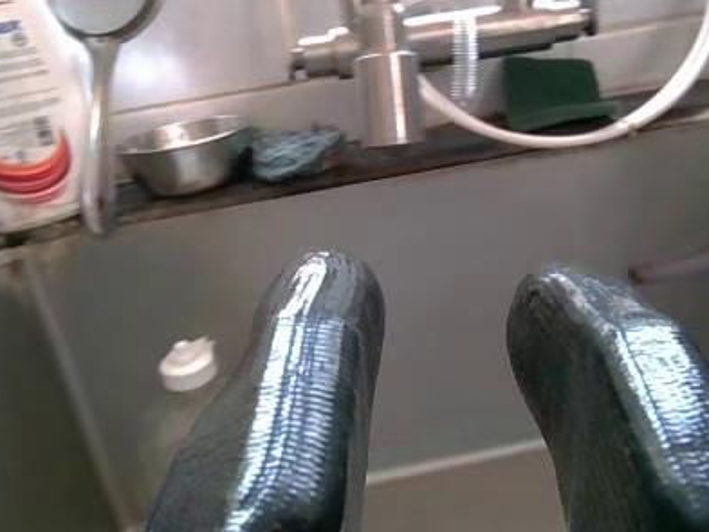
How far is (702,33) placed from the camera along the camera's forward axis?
1.456ft

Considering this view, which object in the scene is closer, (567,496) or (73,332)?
(567,496)

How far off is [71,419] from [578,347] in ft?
1.465

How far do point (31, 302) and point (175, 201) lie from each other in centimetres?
10.3

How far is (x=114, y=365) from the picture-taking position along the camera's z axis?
46.7 centimetres

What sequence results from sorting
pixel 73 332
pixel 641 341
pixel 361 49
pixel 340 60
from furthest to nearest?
pixel 73 332 > pixel 340 60 > pixel 361 49 > pixel 641 341

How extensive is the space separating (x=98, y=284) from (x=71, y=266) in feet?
0.061

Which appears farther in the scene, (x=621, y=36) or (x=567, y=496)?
(x=621, y=36)

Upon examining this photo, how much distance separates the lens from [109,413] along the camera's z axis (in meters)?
0.479

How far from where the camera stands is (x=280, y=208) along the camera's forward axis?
0.436m

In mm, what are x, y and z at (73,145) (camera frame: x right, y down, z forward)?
(-162, -70, 425)

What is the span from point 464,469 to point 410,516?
0.055 metres

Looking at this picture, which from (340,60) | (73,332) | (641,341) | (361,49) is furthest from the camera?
(73,332)

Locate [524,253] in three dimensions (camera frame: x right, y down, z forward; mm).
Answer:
(111, -8, 461)

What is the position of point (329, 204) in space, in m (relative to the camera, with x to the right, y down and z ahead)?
(-0.014, -0.037, 0.436)

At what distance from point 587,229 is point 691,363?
0.409 metres

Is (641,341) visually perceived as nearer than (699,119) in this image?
Yes

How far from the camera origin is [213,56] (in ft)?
1.532

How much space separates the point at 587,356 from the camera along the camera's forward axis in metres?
0.074

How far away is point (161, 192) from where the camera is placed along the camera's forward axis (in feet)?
1.434

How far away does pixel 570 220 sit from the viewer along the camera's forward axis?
17.89 inches

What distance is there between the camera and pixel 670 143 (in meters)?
0.439

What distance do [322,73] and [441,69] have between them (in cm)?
7.1
